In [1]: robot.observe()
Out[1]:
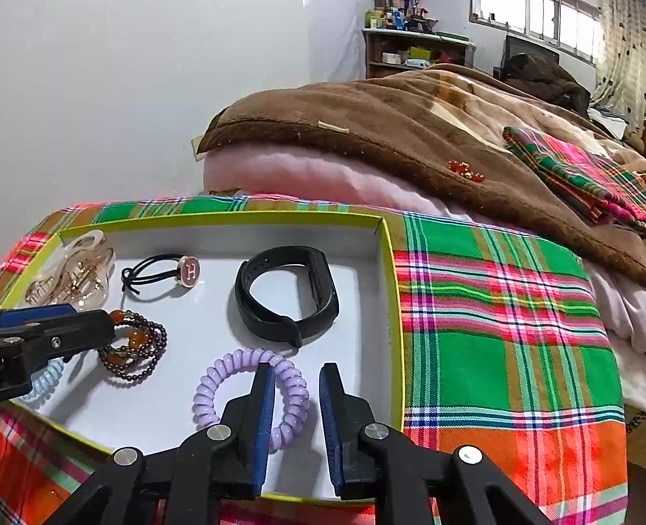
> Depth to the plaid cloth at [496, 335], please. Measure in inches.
6.0
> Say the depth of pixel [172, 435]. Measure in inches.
4.5
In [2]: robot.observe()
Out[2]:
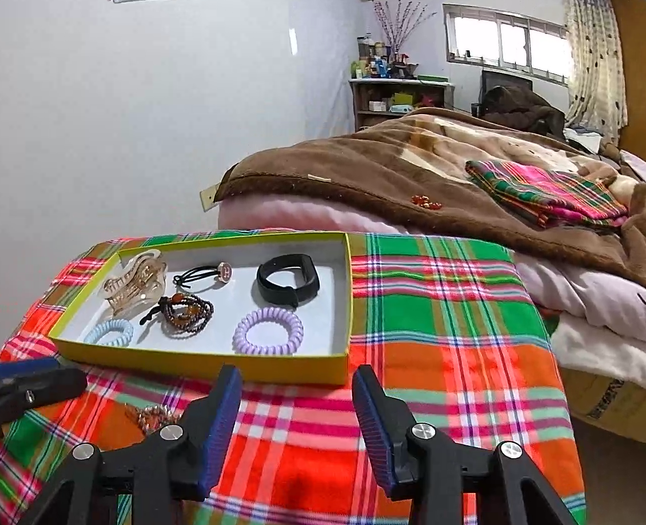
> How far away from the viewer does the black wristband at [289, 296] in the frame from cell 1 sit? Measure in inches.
6.9
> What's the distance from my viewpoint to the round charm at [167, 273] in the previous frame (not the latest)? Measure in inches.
7.0
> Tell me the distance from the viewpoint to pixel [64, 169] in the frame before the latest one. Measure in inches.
24.0
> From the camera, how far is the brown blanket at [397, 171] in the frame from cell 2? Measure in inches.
22.6
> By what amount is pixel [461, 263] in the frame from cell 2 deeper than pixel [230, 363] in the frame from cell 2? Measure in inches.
4.5
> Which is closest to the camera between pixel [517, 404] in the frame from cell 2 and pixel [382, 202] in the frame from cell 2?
pixel [517, 404] in the frame from cell 2
